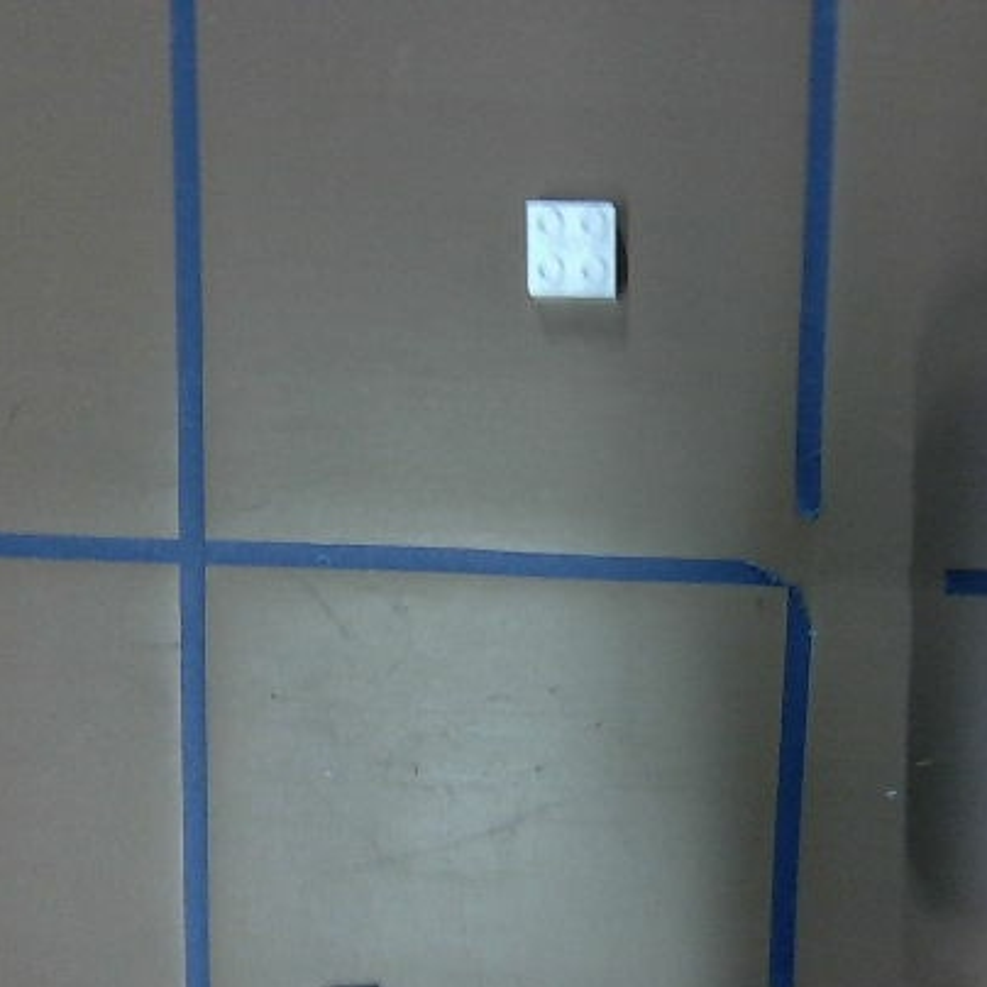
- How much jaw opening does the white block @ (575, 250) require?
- 3 centimetres
